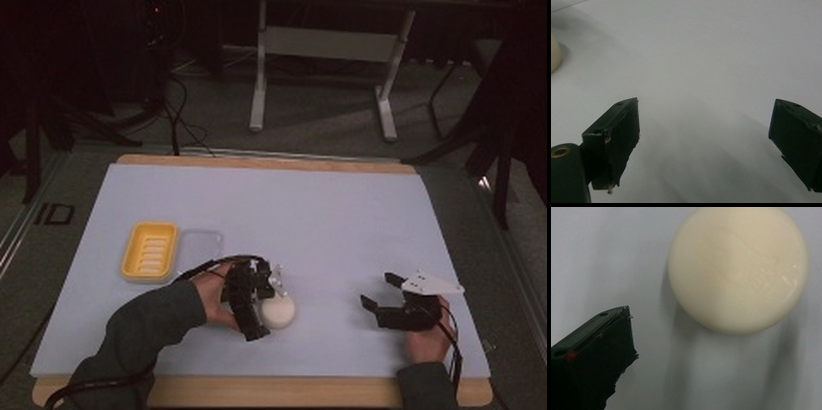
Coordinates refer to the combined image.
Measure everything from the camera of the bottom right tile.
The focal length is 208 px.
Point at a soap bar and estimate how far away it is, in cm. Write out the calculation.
Location: (739, 262)
Endpoints: (694, 319), (781, 210)
Apparent size = √((781 - 694)² + (319 - 210)²) = 139 px
Physical size ≈ 6.3 cm
Depth = focal length · physical size / apparent size = 208 · 6.3 / 139 = 9.4 cm
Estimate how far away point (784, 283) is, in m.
0.091
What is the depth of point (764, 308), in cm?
9.1
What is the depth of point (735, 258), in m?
0.092
